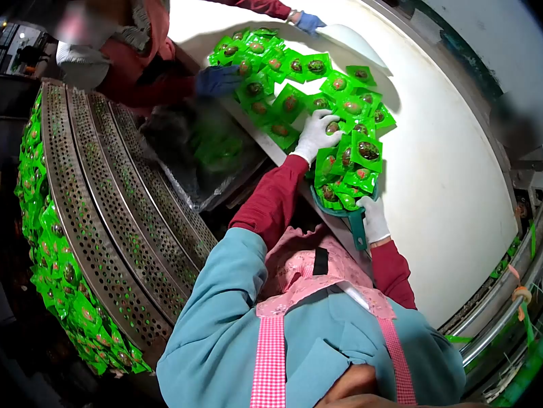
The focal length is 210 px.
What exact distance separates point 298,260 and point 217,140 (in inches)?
22.22

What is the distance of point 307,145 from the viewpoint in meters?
0.449

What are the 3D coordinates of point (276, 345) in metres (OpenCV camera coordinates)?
(0.006, 0.152, 0.186)

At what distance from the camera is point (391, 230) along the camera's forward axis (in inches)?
21.14

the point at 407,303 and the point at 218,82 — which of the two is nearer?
the point at 407,303

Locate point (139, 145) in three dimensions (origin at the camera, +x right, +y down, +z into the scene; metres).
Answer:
(-0.601, -0.260, 0.780)

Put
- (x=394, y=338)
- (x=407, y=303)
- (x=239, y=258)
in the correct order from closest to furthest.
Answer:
(x=394, y=338), (x=239, y=258), (x=407, y=303)

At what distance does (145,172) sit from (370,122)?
830 millimetres

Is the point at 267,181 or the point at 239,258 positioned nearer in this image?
the point at 239,258

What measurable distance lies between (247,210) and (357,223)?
0.799 ft

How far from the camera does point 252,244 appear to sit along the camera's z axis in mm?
335

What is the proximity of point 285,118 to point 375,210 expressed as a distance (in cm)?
34.4

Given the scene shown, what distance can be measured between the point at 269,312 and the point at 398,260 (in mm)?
303

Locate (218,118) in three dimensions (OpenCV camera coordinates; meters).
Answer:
(-0.207, -0.331, 0.748)

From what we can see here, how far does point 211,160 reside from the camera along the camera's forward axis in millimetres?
804

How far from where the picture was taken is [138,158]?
0.741 metres

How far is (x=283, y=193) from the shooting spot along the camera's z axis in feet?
1.312

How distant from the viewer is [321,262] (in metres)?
0.437

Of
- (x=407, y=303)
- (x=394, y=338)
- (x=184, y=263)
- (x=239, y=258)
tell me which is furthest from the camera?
(x=184, y=263)

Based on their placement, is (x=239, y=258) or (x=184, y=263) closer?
(x=239, y=258)

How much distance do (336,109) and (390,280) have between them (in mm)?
427

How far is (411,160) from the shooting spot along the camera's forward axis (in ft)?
1.577

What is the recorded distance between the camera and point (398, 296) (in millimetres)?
338
